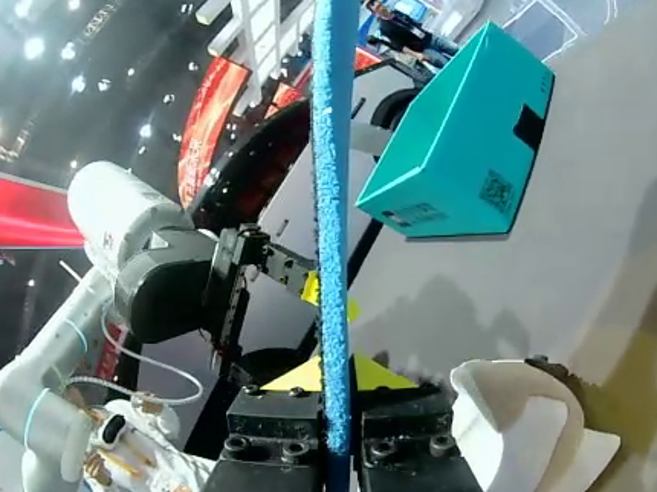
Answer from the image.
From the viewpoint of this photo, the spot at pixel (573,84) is 32 centimetres away.
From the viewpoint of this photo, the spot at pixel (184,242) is 25 centimetres away.
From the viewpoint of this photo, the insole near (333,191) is 7 centimetres away.
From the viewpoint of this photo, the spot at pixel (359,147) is 88 centimetres away.
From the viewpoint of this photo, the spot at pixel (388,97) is 270 centimetres away.
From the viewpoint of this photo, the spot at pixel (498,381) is 14 centimetres away.
